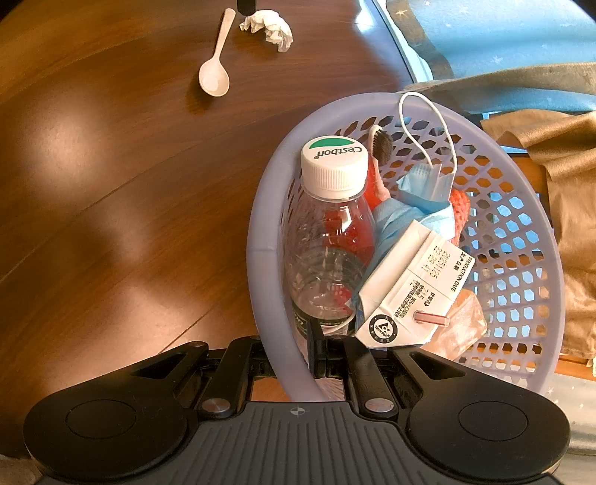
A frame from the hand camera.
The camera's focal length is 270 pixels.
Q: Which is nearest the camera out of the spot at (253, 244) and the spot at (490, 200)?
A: The spot at (253, 244).
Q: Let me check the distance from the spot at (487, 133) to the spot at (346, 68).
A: 24.0 cm.
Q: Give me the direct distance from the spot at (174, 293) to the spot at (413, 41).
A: 63.7 cm.
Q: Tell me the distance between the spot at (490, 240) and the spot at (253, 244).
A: 19.8 cm.
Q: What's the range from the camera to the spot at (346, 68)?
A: 36.0 cm.
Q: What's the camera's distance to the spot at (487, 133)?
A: 24.7 cm.
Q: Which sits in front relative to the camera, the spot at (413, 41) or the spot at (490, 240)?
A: The spot at (490, 240).
